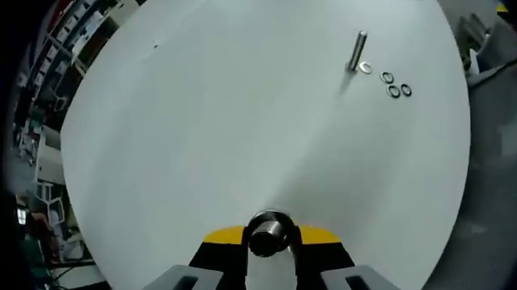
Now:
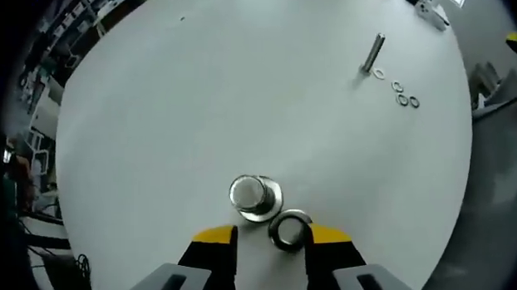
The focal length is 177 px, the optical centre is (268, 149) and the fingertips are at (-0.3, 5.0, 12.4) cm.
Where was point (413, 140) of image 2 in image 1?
[409, 132]
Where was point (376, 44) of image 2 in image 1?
[359, 42]
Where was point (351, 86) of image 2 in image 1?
[339, 89]
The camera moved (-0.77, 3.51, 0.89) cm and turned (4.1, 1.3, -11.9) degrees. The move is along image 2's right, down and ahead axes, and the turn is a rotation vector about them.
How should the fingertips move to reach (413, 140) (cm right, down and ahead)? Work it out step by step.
Match in image 1: (409, 132)
Lens distortion: too large to triangulate
Depth by eye ≈ 15.1 cm
Right of the camera ≈ 16.6 cm
Down from the camera ≈ -1.1 cm
From the fingertips = (right, down, depth) − fingertips = (16.6, -1.1, 15.1) − (-0.3, 5.0, 12.4) = (16.9, -6.1, 2.7) cm
Between the fingers? no
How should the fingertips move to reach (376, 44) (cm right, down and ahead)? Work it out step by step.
Match in image 1: (359, 42)
Lens distortion: too large to triangulate
Depth by eye ≈ 13.7 cm
Right of the camera ≈ 11.6 cm
Down from the camera ≈ -11.2 cm
From the fingertips = (right, down, depth) − fingertips = (11.6, -11.2, 13.7) − (-0.3, 5.0, 12.4) = (11.9, -16.2, 1.3) cm
Between the fingers? no
